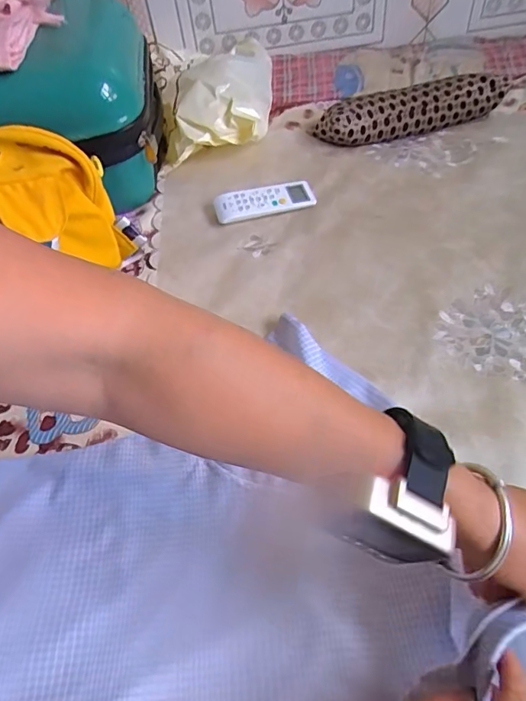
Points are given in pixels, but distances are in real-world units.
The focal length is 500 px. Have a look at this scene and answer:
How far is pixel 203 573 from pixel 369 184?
1.737ft

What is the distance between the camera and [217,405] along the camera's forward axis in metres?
0.237

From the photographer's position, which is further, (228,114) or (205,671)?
(228,114)

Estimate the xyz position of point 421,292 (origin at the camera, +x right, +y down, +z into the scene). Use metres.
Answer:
(0.179, -0.066, 0.564)

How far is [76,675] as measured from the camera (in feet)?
1.195

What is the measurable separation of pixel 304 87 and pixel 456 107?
0.823 ft

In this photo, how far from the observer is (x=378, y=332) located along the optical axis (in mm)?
546

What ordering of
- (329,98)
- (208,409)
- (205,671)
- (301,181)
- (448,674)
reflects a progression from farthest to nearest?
(329,98)
(301,181)
(205,671)
(448,674)
(208,409)

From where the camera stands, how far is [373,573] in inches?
15.37

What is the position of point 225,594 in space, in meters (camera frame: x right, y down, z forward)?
(-0.029, 0.189, 0.393)

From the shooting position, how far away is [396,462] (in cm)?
25.7

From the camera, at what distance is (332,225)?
0.642 meters

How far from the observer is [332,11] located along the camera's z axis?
81.3 centimetres

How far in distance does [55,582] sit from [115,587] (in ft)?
0.162

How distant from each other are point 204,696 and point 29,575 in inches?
6.70

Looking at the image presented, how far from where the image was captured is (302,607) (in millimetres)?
382

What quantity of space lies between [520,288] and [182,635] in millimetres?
486

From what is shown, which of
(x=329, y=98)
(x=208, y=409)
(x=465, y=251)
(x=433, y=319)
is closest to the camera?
(x=208, y=409)

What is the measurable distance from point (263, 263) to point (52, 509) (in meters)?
0.351

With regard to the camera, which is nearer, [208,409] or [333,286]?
[208,409]

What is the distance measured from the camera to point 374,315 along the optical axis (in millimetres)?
556

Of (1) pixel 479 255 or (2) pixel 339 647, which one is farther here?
(1) pixel 479 255

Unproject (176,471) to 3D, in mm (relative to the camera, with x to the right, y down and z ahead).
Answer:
(-79, 110, 458)
